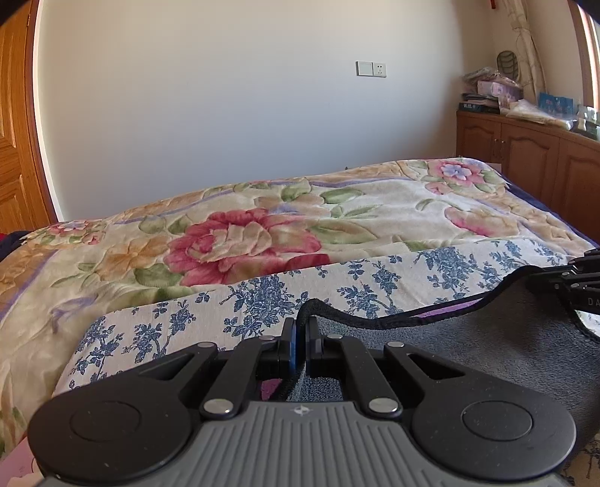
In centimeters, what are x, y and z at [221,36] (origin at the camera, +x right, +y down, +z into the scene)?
(-39.0, -106.7, 97.2)

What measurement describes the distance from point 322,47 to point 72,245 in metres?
1.34

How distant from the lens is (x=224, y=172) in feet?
4.32

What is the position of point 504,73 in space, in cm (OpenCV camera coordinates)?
(129.8, -119.5, 112.6)

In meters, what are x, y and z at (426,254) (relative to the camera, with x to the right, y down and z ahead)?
(0.151, -0.007, 0.317)

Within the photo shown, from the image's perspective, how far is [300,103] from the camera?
1215 millimetres

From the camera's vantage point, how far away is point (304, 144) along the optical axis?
132.4 centimetres

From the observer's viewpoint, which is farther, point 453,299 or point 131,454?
point 453,299

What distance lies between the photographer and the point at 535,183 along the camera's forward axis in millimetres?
913

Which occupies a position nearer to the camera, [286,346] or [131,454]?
[131,454]

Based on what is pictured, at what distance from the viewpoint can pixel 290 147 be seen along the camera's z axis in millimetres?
1320

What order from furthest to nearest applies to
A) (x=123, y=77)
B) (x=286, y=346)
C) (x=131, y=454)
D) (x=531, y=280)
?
(x=123, y=77), (x=531, y=280), (x=286, y=346), (x=131, y=454)

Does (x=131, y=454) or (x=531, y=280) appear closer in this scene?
(x=131, y=454)

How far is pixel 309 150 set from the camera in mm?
1343

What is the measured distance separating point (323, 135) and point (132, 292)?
1251mm

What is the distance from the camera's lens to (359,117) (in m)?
1.29

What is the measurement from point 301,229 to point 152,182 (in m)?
1.16

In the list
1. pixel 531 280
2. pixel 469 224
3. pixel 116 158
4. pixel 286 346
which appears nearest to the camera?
pixel 286 346

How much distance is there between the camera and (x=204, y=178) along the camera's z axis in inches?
51.62

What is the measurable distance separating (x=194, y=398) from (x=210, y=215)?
1.701ft

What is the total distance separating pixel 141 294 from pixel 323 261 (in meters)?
0.23

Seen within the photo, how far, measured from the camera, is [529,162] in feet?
3.00

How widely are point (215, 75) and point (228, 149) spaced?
39.0 centimetres
